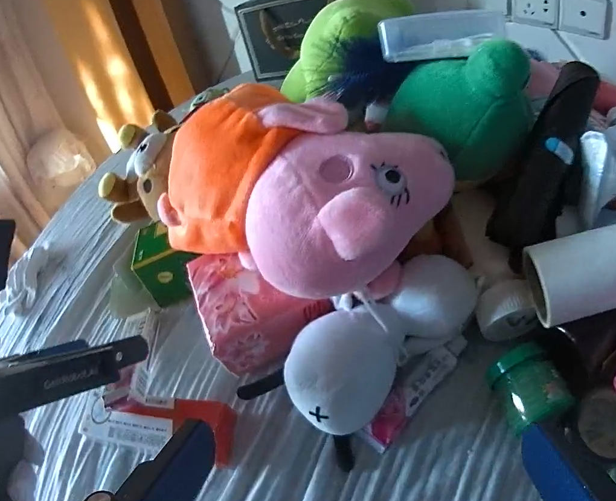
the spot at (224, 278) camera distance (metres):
0.238
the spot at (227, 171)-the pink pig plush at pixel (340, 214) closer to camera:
pink pig plush at pixel (340, 214)
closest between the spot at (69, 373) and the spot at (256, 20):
spot at (69, 373)
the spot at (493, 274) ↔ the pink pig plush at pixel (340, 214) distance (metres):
0.106
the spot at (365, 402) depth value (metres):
0.181
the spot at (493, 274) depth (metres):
0.199
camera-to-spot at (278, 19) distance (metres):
0.572
